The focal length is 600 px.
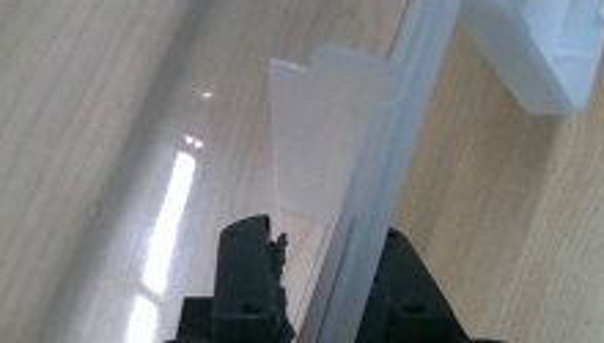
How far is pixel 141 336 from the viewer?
168 millimetres

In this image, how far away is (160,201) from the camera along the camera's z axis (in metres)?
0.180

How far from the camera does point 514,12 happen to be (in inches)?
4.19

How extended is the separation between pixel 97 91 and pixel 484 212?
12.6 centimetres

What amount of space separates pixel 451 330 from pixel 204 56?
5.53 inches

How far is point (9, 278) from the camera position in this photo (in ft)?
0.563

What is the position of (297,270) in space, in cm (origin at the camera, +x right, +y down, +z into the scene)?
(-0.1, 2.9, 17.5)

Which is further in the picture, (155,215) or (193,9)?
(193,9)

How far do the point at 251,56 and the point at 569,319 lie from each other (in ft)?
0.405

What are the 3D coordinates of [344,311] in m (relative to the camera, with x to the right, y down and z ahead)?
(0.006, 0.019, 0.081)

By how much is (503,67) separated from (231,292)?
70 millimetres

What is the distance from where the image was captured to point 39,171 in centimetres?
18.2

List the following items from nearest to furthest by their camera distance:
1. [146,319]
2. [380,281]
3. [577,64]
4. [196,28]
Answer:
[380,281] → [577,64] → [146,319] → [196,28]

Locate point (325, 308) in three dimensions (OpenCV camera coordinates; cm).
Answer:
(0.3, 1.9, 8.1)

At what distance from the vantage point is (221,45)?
0.641 ft

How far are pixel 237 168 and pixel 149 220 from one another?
31 mm

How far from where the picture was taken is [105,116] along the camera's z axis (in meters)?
0.187

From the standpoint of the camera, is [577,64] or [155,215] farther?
[155,215]

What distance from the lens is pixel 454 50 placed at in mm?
197

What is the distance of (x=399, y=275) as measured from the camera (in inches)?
3.35

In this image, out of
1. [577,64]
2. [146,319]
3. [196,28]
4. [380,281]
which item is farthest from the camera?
[196,28]

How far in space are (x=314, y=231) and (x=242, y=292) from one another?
0.098 metres

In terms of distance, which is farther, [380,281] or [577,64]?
[577,64]
